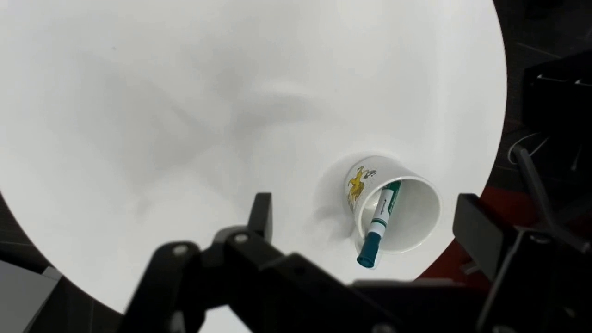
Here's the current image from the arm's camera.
closest between the spot at pixel (63,295) and the spot at pixel (195,83):
The spot at pixel (195,83)
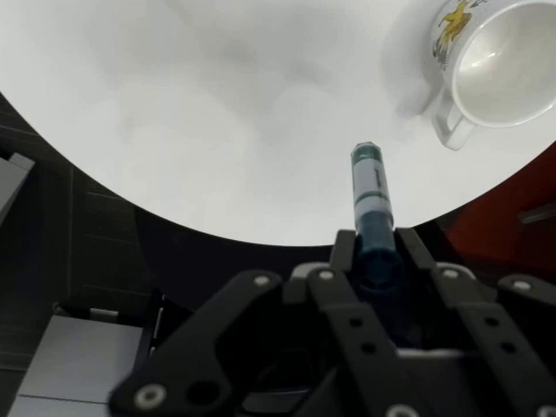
closest between the spot at pixel (520,375) and the pen at (373,185):
The spot at pixel (520,375)
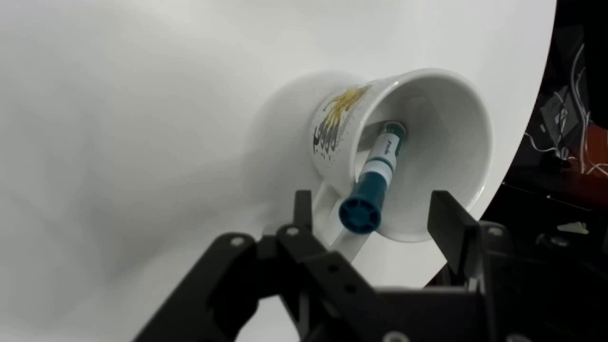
closest between the small white patterned cup at (440,142) and the pen at (379,177):
The pen
